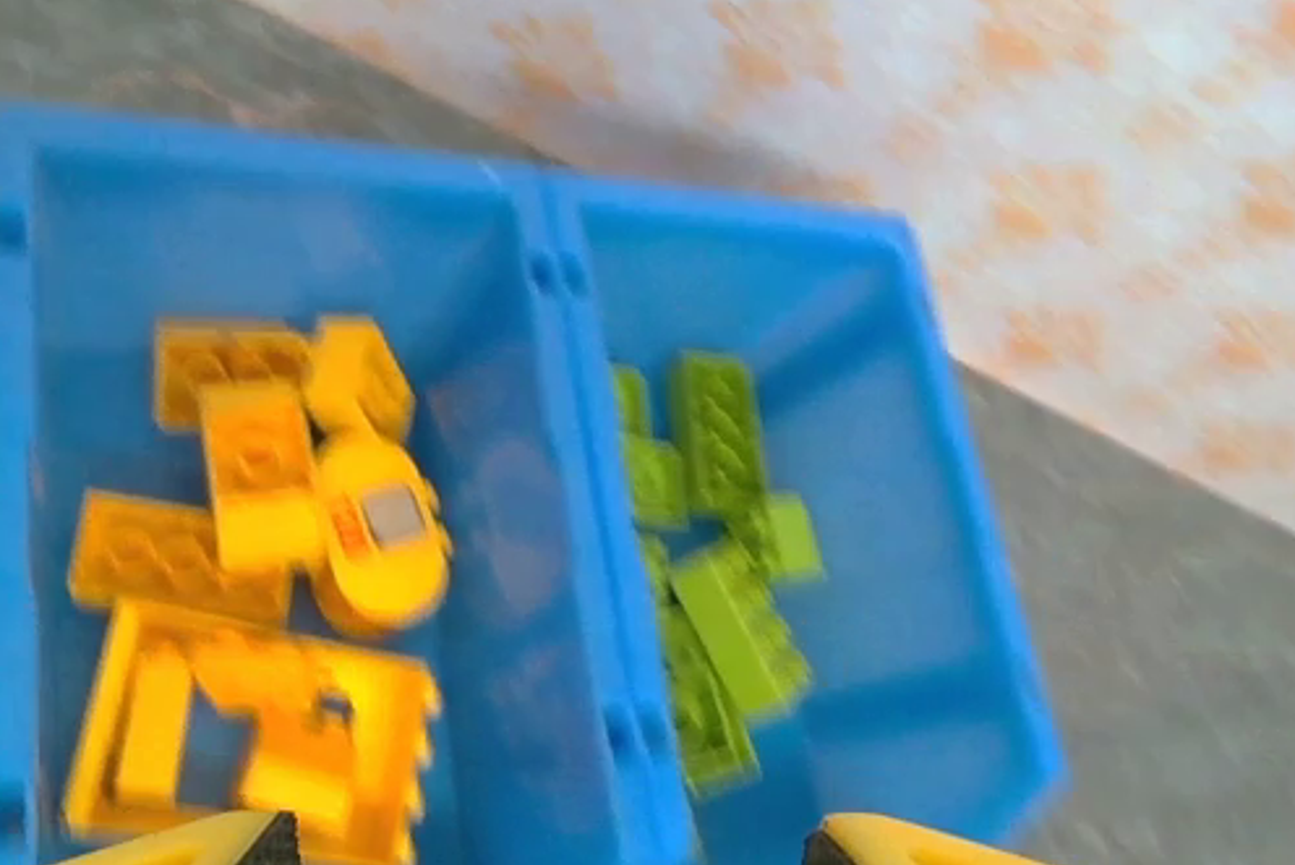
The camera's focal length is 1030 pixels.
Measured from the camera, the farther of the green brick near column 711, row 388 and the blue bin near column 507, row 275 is the green brick.
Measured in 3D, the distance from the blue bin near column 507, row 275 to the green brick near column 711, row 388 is 14.6 centimeters.
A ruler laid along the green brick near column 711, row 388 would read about 6.9 centimeters.
